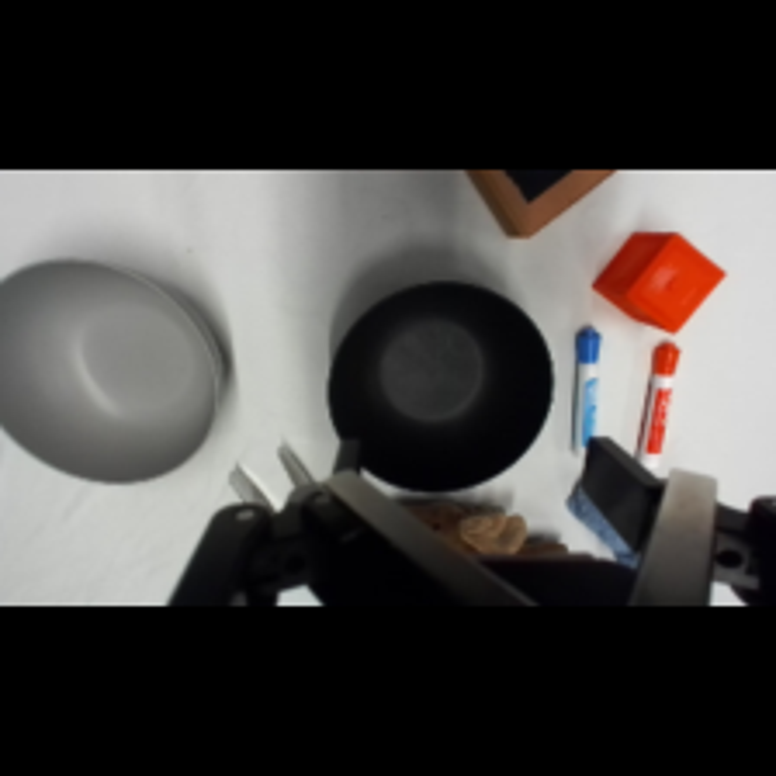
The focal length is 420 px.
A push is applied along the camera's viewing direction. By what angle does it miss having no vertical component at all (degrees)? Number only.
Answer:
72
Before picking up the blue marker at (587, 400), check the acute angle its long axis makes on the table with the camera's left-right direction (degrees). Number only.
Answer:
84
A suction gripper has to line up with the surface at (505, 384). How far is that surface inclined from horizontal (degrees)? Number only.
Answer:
58
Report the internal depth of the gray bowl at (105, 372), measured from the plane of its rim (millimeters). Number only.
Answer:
55
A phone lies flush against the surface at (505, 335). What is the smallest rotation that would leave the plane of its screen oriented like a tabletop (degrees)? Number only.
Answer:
63
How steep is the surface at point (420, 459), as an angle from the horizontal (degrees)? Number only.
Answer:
65
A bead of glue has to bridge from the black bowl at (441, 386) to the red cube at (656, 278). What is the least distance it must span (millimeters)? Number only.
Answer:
66
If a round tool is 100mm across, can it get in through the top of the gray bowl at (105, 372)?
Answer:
Yes
